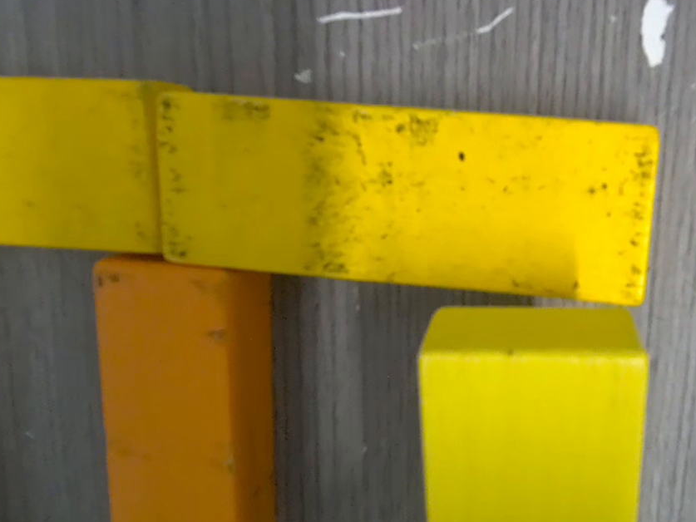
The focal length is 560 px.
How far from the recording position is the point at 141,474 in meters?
0.13

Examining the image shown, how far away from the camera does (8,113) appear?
123 millimetres

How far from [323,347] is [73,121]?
0.06 metres

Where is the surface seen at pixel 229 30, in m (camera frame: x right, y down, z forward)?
(-0.021, -0.043, 0.122)

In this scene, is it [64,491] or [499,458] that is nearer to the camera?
[499,458]

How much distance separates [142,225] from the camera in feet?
0.39

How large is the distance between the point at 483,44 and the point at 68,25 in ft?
0.28

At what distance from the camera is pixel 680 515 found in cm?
10.2

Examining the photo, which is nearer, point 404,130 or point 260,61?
point 404,130

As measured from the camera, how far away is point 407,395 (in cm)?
12.0

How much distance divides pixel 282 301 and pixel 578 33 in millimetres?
79

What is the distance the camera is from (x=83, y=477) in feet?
0.50

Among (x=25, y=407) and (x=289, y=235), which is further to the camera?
(x=25, y=407)

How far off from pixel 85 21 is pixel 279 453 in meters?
0.09

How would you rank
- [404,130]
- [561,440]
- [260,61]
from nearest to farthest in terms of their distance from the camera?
1. [561,440]
2. [404,130]
3. [260,61]

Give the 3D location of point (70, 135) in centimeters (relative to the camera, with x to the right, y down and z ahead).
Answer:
(-4.7, -2.1, 12.0)

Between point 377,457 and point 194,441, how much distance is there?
36mm

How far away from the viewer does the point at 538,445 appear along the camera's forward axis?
0.230ft

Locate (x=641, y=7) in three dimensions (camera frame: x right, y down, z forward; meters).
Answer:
(0.053, -0.044, 0.091)

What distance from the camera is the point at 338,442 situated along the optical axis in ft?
0.42

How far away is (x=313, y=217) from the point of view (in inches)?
4.18

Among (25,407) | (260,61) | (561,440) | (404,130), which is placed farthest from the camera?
(25,407)

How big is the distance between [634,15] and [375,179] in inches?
2.17
